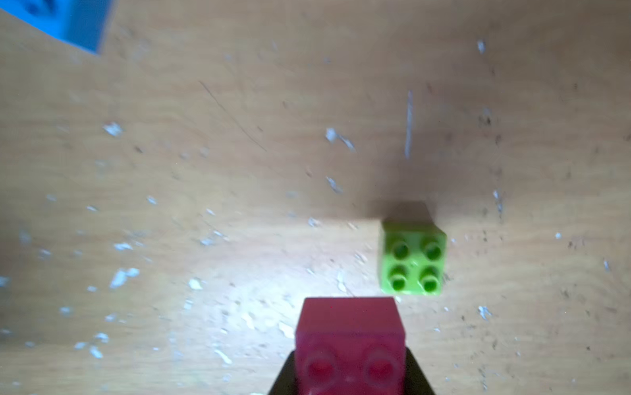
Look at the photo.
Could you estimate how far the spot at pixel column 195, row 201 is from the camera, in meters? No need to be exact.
The camera is 0.16 meters from the spot at pixel column 195, row 201.
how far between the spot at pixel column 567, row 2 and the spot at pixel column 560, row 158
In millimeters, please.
It's about 72 millimeters.
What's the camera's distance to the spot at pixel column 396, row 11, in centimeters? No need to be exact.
It's roughly 14 centimeters from the lens.
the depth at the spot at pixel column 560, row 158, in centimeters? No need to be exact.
Approximately 14 centimeters.
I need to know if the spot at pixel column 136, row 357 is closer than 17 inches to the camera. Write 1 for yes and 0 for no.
1
